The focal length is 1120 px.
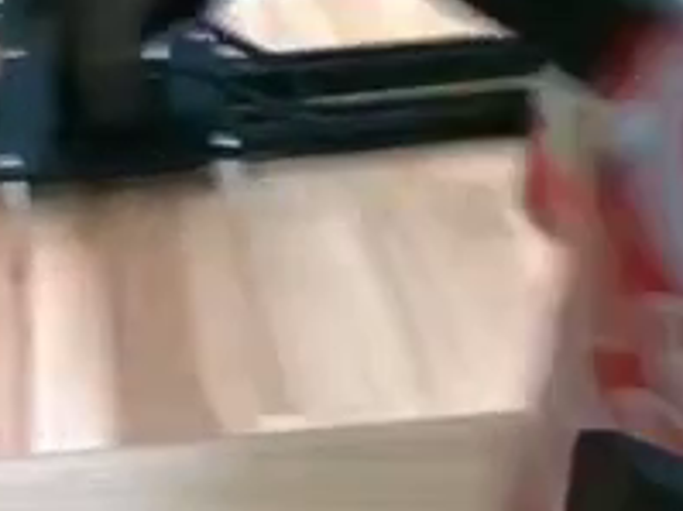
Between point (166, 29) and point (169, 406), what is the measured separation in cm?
25.3

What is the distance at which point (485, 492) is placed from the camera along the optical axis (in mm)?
230

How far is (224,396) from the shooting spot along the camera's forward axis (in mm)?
446

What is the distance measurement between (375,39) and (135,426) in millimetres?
327

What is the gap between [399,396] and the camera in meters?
0.452

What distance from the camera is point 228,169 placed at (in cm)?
56.2

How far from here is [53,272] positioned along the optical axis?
0.498 metres

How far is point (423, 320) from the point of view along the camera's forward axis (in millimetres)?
488

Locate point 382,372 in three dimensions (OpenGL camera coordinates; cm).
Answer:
(1.5, -4.8, -46.2)

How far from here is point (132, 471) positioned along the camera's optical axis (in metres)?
0.227

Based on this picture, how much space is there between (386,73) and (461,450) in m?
0.408

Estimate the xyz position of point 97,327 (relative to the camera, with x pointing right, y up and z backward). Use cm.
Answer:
(-10.6, -3.1, -47.1)

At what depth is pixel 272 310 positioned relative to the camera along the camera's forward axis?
0.488 metres

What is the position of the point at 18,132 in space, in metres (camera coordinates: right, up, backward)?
(-0.162, 0.062, -0.541)

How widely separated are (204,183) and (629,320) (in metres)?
0.436

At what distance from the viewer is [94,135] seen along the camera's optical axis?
1.807 feet

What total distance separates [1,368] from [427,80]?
292 millimetres
